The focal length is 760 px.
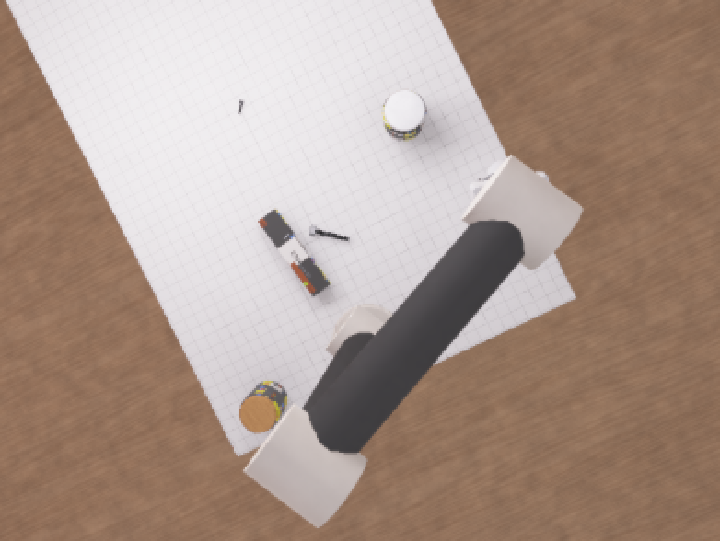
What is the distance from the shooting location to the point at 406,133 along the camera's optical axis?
1.376 meters

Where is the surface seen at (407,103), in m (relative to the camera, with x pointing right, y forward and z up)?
(0.084, 1.353, 0.293)

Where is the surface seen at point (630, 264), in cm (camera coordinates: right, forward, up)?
(79.2, 227.8, 1.8)

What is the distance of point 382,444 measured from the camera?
2348 mm

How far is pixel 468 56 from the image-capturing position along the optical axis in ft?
7.426

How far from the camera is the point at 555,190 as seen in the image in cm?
102.2

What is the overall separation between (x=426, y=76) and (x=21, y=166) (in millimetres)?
1471

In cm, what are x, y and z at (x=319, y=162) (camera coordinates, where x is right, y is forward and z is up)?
(-8.1, 151.4, 21.4)

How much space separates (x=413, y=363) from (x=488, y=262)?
0.164 metres

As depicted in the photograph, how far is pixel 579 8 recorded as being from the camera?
2241mm

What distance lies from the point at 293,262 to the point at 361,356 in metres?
0.538

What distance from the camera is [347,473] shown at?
933mm

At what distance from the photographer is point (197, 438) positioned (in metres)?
2.376

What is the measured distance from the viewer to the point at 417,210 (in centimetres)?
151.0

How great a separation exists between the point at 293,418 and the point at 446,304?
9.57 inches

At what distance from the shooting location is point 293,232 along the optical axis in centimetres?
151.6

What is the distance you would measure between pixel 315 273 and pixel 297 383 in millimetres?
236

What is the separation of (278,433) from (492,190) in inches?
16.29
